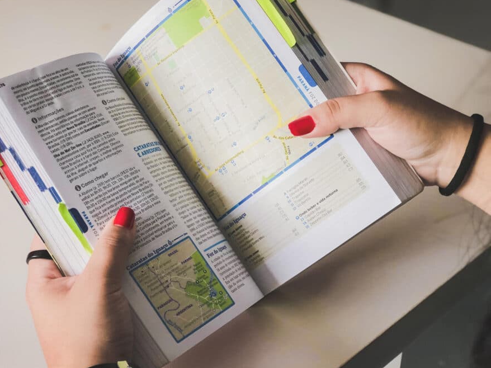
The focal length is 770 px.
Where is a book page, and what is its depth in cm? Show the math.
Location: (137, 179)
Opposite edges: (36, 67), (220, 326)
Apparent size = sqrt((220 - 36)^2 + (326 - 67)^2) = 318 px
True size: about 19.6 cm
Distance from the camera = focal length * true size / apparent size = 770 * 19.6 / 318 = 47.5 cm
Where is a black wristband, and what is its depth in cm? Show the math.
Location: (466, 156)
Opposite edges: (448, 196), (482, 116)
Apparent size = sqrt((482 - 448)^2 + (196 - 116)^2) = 87 px
True size: about 5.8 cm
Distance from the camera = focal length * true size / apparent size = 770 * 5.8 / 87 = 51.3 cm
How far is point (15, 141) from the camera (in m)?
0.464
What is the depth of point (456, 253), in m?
0.513
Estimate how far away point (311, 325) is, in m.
0.486
